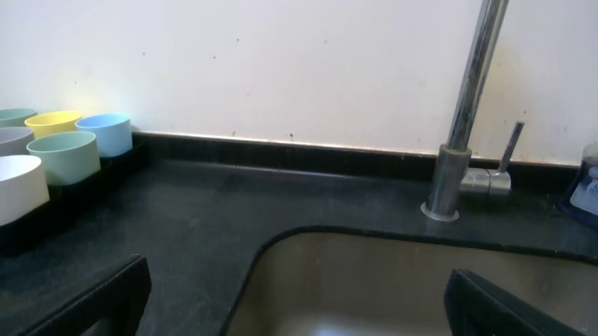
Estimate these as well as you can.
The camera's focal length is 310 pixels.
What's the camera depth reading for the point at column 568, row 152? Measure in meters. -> 0.434 meters
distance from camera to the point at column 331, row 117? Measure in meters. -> 0.473 meters
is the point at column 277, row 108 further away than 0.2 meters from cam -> yes
